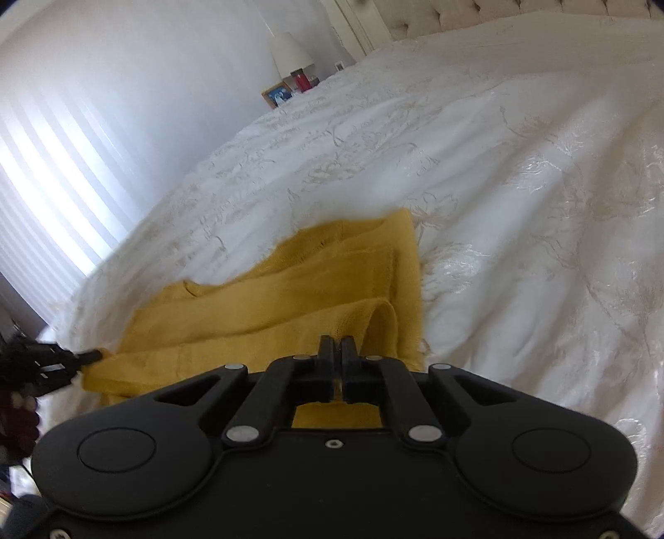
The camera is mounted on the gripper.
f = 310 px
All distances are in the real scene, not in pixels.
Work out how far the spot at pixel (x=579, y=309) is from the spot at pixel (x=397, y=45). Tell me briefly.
I get 93.6 cm.
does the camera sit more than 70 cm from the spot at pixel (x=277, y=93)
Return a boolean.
True
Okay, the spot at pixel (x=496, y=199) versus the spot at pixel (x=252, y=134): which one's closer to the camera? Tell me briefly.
The closer one is the spot at pixel (x=496, y=199).
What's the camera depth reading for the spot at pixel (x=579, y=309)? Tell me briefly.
13.9 cm.
